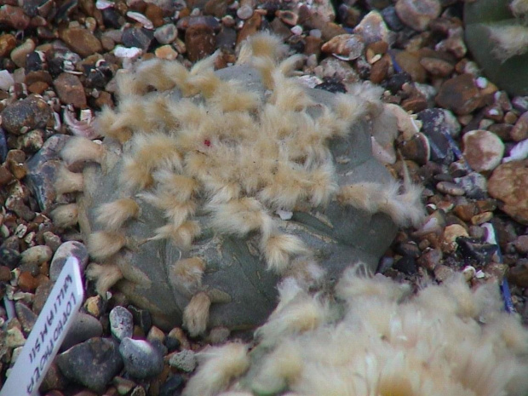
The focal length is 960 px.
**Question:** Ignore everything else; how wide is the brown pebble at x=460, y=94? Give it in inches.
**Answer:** The brown pebble at x=460, y=94: about 0.5 inches.

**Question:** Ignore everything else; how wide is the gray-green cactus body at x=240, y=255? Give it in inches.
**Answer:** The gray-green cactus body at x=240, y=255: about 3.3 inches.

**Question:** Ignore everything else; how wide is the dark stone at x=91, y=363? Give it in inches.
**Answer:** The dark stone at x=91, y=363: about 0.7 inches.

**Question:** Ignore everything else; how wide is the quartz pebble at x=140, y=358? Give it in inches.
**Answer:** The quartz pebble at x=140, y=358: about 0.5 inches.

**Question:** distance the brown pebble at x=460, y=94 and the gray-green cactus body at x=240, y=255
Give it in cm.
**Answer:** About 11.6 centimetres apart.

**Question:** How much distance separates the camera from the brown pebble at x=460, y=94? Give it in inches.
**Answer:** The brown pebble at x=460, y=94 sits about 13.4 inches away.

